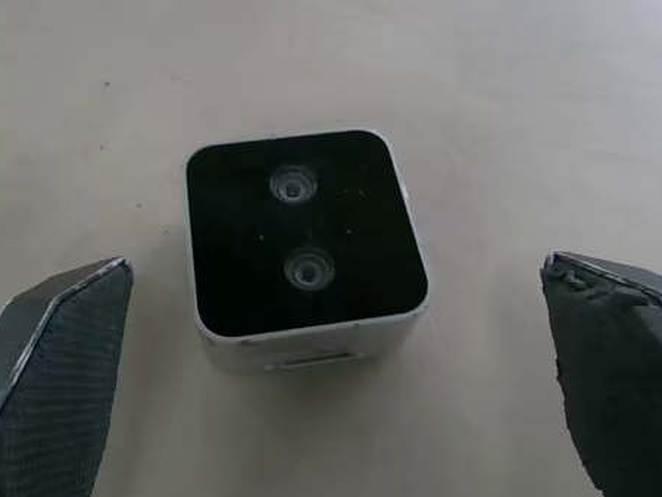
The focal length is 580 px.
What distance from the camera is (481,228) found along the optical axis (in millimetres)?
123

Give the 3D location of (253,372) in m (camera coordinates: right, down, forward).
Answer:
(-0.014, 0.022, 0.104)

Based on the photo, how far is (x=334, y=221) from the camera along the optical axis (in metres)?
0.106

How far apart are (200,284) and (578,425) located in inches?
2.42

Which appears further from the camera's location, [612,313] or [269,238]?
[269,238]

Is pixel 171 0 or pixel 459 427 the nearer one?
pixel 459 427

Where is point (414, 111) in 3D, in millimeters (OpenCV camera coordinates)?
(20, -34, 144)

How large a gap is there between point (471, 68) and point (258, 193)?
78 mm

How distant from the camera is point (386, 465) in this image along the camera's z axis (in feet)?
0.326

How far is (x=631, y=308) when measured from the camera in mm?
77

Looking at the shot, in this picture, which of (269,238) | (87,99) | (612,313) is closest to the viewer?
(612,313)

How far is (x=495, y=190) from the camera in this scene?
0.131 meters

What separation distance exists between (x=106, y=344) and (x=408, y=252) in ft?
0.174

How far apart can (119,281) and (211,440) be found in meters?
0.031

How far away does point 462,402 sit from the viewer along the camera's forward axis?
104 mm

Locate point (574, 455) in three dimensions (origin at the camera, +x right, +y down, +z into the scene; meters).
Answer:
(0.039, 0.034, 0.098)

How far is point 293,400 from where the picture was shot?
10.3cm

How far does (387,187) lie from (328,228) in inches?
0.60

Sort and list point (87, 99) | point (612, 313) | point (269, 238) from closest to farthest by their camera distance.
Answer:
point (612, 313), point (269, 238), point (87, 99)

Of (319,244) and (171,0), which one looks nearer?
(319,244)

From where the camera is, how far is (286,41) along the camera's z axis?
0.506 feet

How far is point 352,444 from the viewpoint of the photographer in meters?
0.101

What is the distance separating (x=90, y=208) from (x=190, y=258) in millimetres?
36
